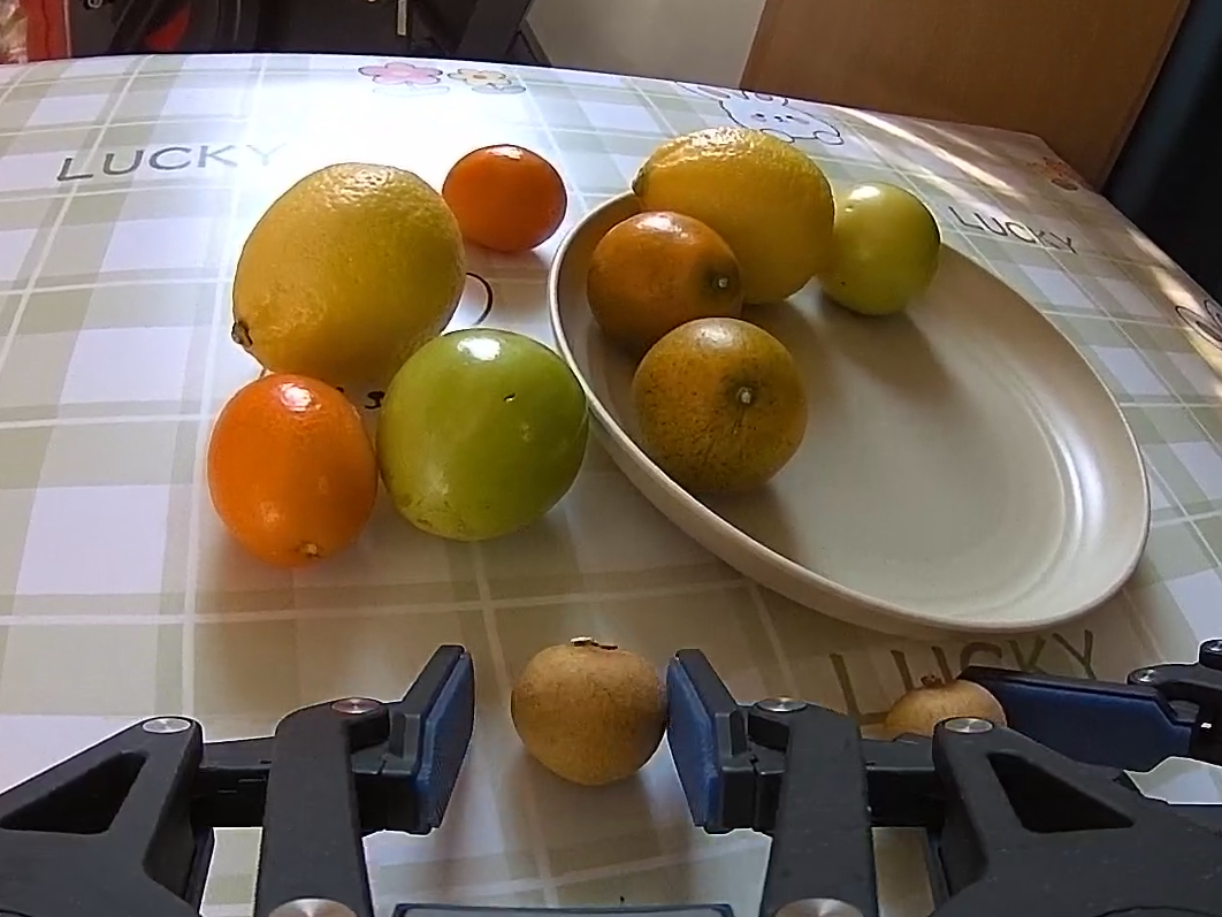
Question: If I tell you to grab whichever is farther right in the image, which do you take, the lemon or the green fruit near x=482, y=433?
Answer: the lemon

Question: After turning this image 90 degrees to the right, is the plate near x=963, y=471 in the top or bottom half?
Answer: bottom

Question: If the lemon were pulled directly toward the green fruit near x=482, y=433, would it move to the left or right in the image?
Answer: left

